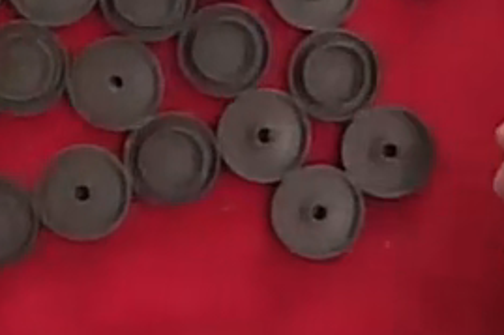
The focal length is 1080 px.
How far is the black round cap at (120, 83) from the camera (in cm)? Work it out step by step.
Endpoints: (66, 83), (163, 83)
Physical span ≈ 3.5 cm
Span in pixels = 163 - 66 = 97 px
Depth = focal length · physical span / span in pixels = 1080 · 3.5 / 97 = 39.0 cm
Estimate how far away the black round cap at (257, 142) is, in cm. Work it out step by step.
Endpoints: (262, 88), (262, 183)
Physical span ≈ 3.5 cm
Span in pixels = 183 - 88 = 95 px
Depth = focal length · physical span / span in pixels = 1080 · 3.5 / 95 = 39.8 cm
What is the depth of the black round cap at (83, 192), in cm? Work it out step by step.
Endpoints: (36, 193), (132, 192)
Physical span ≈ 3.4 cm
Span in pixels = √((132 - 36)² + (193 - 192)²) = 96 px
Depth = focal length · physical span / span in pixels = 1080 · 3.4 / 96 = 38.2 cm
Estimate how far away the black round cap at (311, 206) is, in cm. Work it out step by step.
Endpoints: (316, 164), (316, 261)
Physical span ≈ 3.5 cm
Span in pixels = 261 - 164 = 97 px
Depth = focal length · physical span / span in pixels = 1080 · 3.5 / 97 = 39.0 cm
